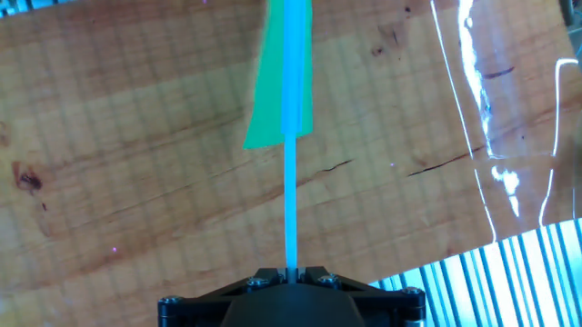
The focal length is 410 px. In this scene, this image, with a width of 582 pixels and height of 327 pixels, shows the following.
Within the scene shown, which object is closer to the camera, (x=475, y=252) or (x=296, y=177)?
(x=296, y=177)

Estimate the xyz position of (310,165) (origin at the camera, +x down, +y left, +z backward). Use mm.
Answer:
(-7, -29, -757)

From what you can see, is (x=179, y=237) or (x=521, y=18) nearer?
(x=179, y=237)

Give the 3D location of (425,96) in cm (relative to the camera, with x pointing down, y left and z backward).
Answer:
(-13.9, -24.9, -78.6)

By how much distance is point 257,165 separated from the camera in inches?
29.20

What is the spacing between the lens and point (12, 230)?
0.683 metres

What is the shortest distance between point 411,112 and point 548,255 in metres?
0.412

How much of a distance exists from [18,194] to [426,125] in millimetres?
728

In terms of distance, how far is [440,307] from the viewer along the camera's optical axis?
80.3cm

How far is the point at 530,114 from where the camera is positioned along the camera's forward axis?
820 millimetres

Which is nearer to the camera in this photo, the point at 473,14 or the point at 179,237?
the point at 179,237

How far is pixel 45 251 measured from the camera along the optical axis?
2.268ft

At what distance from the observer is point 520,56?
81.3 cm

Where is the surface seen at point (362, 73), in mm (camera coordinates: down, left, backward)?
(-179, -126, -766)

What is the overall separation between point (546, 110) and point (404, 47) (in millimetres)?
321

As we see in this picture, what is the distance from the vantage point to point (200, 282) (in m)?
0.732

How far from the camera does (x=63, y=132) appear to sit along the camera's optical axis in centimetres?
69.0

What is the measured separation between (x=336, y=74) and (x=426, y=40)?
0.190m

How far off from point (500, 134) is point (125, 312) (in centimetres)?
77.1

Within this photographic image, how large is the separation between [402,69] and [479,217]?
327 mm

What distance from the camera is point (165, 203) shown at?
71.9 cm
